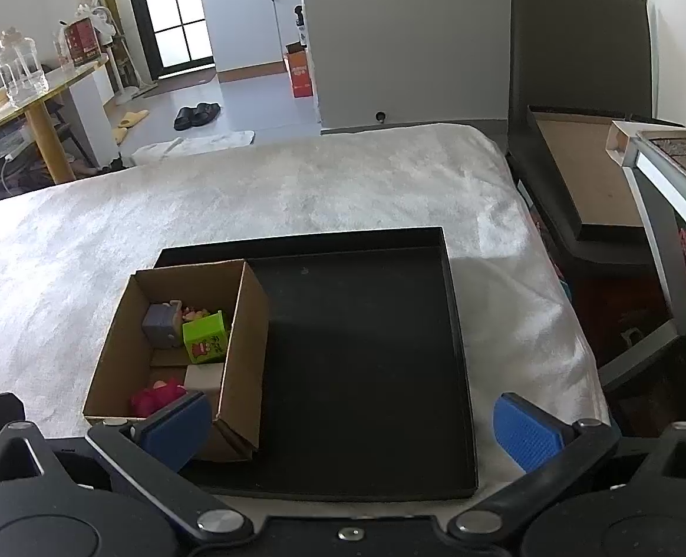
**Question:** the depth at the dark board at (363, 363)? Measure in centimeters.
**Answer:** Close to 45.8 cm.

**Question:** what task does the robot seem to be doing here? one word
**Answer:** Sorting

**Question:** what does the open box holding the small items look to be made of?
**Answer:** brown cardboard

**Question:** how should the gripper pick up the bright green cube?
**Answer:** Grip it gently by two opposite sides and lift straight up so it clears the walls around it.

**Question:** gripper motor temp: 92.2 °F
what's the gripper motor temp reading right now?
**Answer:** The gripper motor temp reads 92.2 °F.

